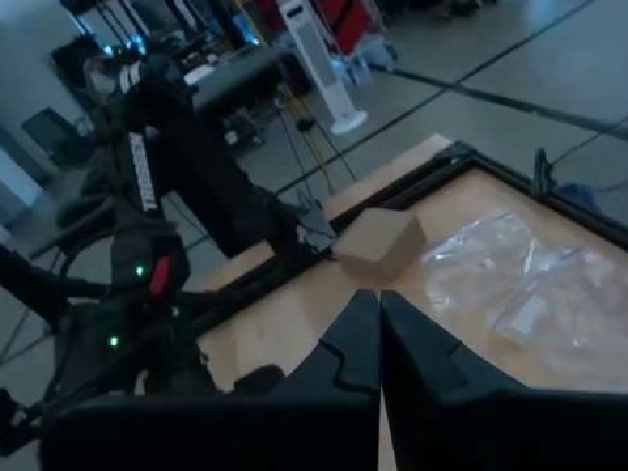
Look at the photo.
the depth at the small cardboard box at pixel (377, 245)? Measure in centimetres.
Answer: ~63.3 cm
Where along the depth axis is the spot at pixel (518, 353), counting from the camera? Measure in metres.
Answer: ~0.450 m
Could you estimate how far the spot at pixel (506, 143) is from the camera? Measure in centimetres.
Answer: ~216.3 cm
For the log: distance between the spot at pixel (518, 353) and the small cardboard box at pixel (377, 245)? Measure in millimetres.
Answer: ~250 mm
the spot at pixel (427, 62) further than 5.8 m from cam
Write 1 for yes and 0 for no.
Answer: 0
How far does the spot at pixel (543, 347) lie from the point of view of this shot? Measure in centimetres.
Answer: ~43.9 cm
